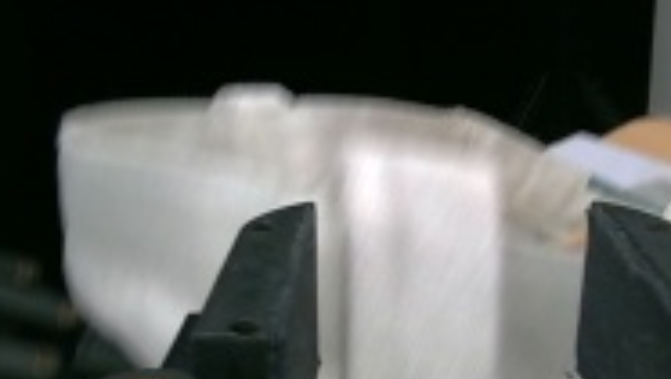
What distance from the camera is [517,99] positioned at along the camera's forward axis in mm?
1701

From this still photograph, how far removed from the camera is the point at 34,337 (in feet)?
0.771

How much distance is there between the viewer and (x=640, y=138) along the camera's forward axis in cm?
61.2

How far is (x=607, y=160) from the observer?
56.7cm

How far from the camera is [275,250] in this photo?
9.3cm

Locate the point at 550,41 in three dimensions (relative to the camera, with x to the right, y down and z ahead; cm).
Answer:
(43.3, -29.7, 156.1)

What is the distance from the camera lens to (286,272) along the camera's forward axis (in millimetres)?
87

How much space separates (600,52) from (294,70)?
0.629 metres

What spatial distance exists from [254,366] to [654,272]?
0.150 ft

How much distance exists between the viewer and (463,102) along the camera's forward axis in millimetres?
1651

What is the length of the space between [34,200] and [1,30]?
0.900 ft

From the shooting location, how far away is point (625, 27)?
150.9 centimetres

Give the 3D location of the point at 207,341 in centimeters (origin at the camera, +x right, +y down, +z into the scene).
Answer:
(-1.2, 1.4, 7.3)

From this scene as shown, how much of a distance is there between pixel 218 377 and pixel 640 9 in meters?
1.563

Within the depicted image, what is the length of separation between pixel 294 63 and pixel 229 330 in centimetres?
139.5

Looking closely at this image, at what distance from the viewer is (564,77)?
5.154ft

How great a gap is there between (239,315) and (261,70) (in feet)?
4.489

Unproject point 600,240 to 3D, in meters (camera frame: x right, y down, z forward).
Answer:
(0.035, 0.007, 0.101)
